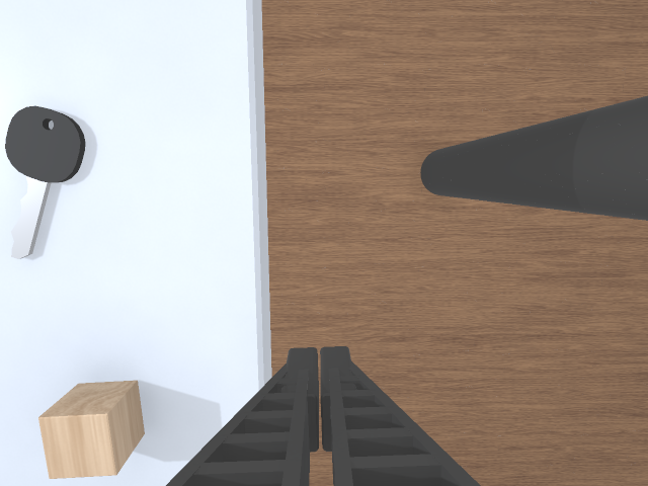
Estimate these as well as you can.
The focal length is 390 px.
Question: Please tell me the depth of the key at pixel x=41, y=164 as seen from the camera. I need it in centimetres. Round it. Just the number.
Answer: 14

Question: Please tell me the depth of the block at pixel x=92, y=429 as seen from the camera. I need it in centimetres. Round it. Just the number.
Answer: 14

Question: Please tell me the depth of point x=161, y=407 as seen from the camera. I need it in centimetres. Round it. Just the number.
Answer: 16

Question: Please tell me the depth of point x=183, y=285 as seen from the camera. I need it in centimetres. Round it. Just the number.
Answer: 15

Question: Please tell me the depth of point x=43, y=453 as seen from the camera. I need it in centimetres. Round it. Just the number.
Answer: 16

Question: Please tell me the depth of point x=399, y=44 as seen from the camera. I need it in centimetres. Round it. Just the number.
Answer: 72

